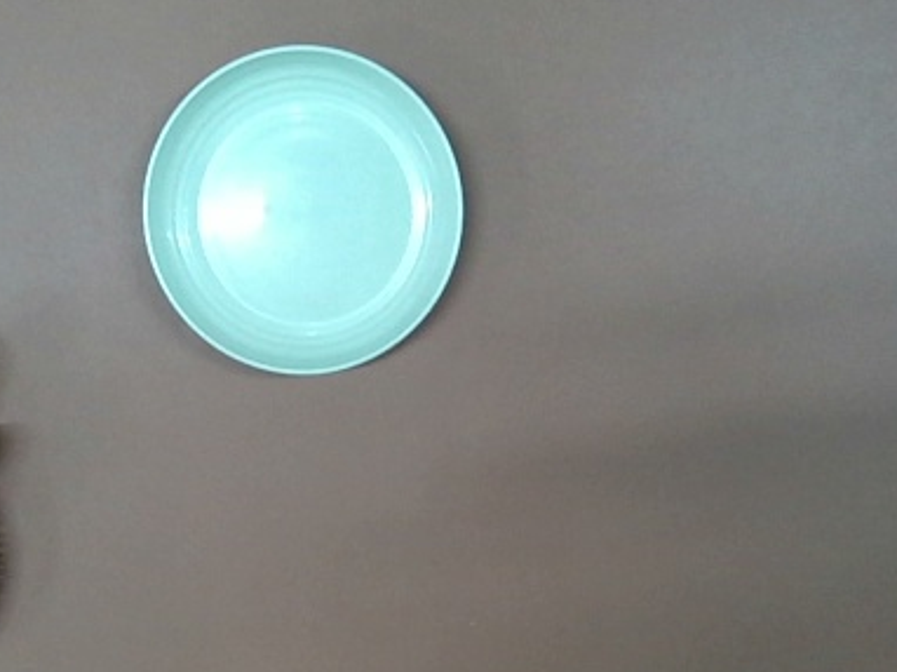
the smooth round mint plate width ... 7.8 inches
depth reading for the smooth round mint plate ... 22.8 inches
